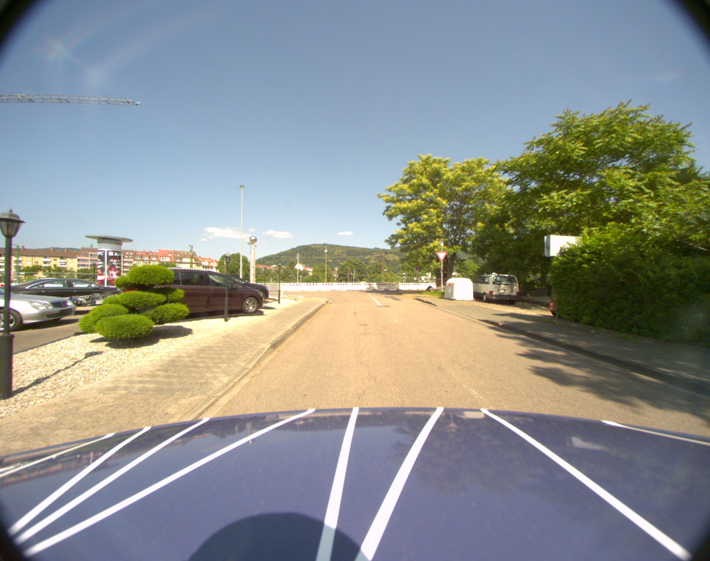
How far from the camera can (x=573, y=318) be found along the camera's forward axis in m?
7.75

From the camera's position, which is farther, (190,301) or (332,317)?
(332,317)

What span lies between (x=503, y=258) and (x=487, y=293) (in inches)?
100

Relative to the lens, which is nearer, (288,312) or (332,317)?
(332,317)

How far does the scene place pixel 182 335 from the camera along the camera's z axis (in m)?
6.71

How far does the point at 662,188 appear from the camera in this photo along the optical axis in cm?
1105

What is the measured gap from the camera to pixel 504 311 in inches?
510

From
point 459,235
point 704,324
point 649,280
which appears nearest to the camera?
point 704,324

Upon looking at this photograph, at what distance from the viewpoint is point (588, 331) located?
7332 mm

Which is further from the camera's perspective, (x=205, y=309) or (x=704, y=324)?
(x=205, y=309)

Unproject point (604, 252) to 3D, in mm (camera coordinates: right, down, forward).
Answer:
(7419, -929, 7460)

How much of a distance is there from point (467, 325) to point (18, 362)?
11154 millimetres

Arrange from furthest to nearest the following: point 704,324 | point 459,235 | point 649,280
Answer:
1. point 459,235
2. point 649,280
3. point 704,324

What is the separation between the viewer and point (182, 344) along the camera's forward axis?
587 centimetres

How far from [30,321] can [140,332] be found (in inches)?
210

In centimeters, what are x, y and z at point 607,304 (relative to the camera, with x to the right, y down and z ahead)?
(686, 59, 681)

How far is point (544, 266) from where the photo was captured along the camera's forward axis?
17.2 meters

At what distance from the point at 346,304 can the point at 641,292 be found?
42.1 feet

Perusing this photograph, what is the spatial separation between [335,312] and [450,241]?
16132 mm

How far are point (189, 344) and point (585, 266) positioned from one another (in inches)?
433

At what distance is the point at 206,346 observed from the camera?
230 inches

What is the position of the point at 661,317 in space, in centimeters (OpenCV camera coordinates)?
(687, 77, 561)

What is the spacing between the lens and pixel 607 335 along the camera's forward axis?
268 inches
